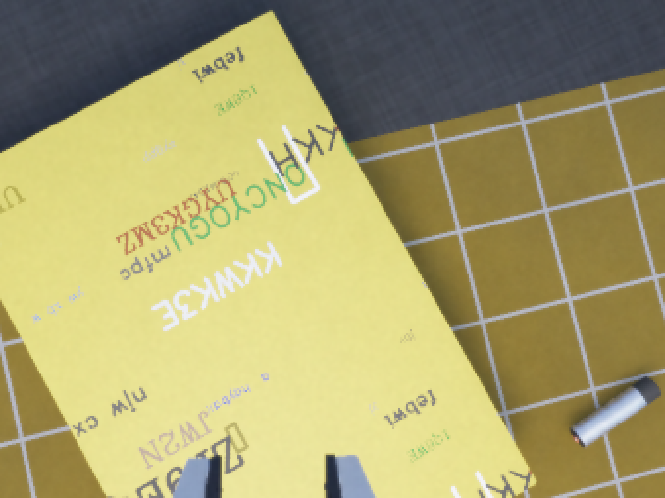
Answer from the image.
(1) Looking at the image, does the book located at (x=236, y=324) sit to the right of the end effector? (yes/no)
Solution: No
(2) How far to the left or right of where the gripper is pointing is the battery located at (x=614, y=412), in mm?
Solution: That's 157 millimeters to the right.
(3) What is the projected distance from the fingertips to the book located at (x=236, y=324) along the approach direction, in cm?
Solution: It's 18.0 centimeters.
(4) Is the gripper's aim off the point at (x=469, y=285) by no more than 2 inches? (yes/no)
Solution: No
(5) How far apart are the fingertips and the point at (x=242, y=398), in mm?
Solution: It's 188 millimeters.
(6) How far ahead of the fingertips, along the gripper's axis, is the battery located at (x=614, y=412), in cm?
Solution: It's 19.9 centimeters.
